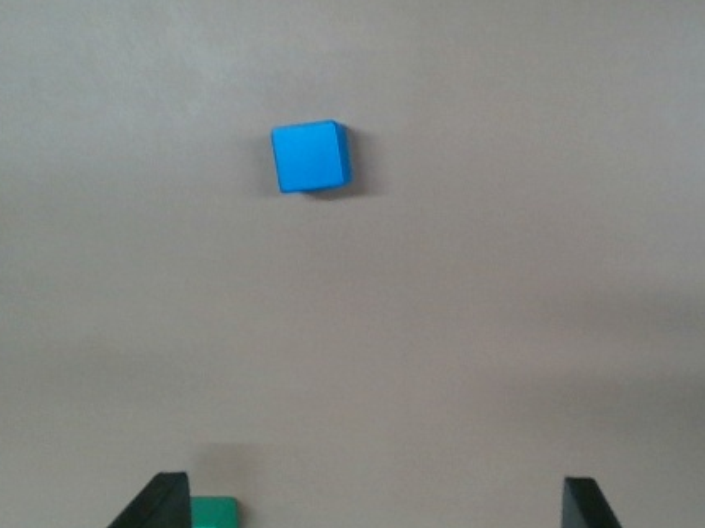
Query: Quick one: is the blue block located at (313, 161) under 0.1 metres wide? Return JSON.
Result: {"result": true}
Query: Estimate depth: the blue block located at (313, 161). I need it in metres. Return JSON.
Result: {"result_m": 0.473}
